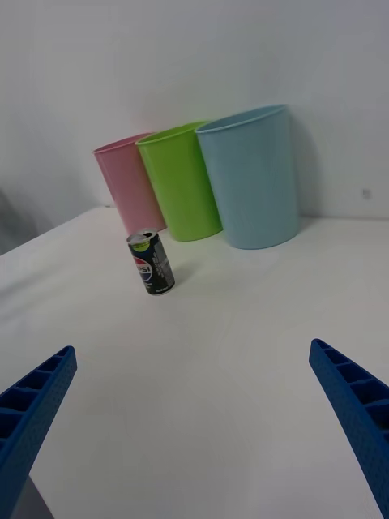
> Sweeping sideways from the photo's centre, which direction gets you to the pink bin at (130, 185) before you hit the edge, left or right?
left
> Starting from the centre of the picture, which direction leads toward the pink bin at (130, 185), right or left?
left
